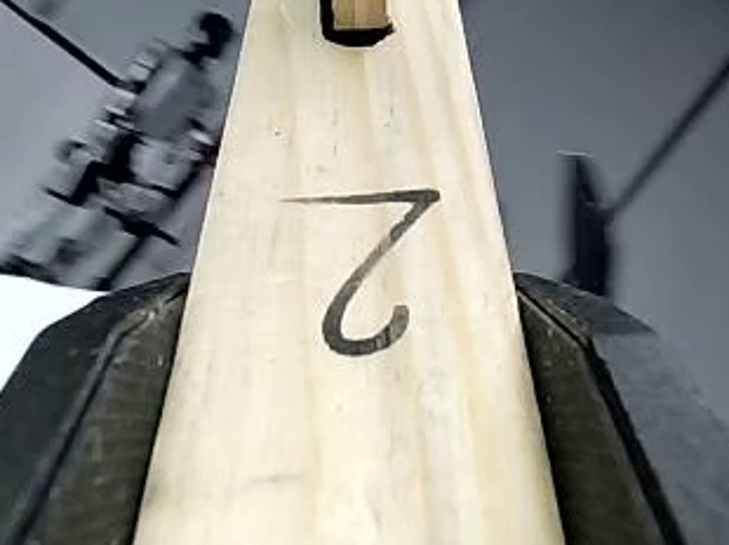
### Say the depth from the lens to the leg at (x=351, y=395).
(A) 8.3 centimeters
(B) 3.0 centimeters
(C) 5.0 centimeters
(A) 8.3 centimeters

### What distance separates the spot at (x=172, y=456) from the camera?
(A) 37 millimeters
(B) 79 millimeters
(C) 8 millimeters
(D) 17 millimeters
(B) 79 millimeters

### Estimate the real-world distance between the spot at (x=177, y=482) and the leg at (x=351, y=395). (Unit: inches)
0.8 inches

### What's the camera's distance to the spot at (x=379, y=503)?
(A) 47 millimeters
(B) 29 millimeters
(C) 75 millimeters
(C) 75 millimeters

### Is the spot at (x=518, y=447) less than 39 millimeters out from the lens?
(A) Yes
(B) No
(B) No

